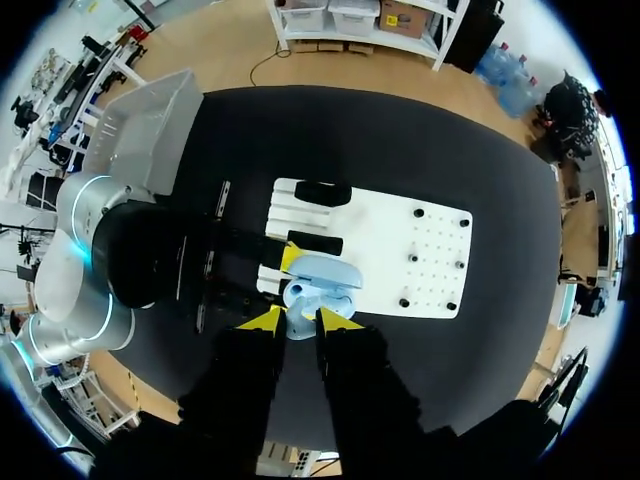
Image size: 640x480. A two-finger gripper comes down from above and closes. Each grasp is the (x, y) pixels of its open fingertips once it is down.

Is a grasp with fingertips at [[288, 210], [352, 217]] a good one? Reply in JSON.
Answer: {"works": false, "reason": "slips"}

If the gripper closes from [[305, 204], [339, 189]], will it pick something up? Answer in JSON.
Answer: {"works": false, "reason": "too_narrow"}

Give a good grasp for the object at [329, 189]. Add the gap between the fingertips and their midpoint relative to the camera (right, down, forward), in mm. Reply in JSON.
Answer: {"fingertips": [[318, 215], [326, 179]], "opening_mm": 47, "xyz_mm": [19, -46, 264]}

